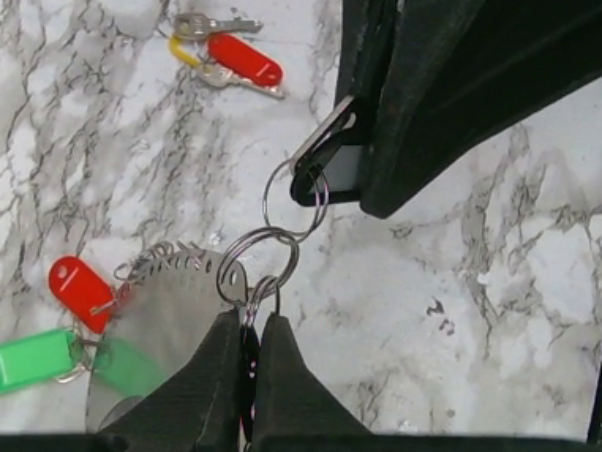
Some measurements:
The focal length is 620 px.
lateral move to align with the red key seen at x=226, y=48 (inches; count left as positive):
1
the green key seen at x=45, y=356 L/R of the fingertips:
left
the red key seen at x=226, y=48 forward distance from tips along the approach axis (inches):
10
